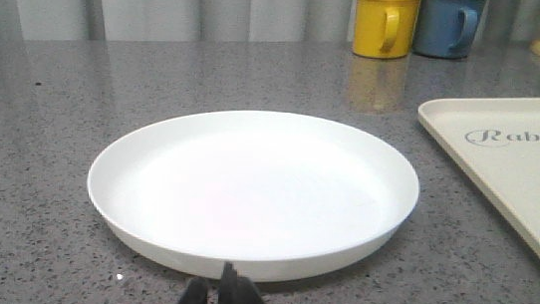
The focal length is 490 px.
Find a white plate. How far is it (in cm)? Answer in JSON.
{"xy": [253, 192], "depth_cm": 29.2}
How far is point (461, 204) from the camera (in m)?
0.28
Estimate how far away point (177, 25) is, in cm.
66.2
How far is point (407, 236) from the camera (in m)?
0.25
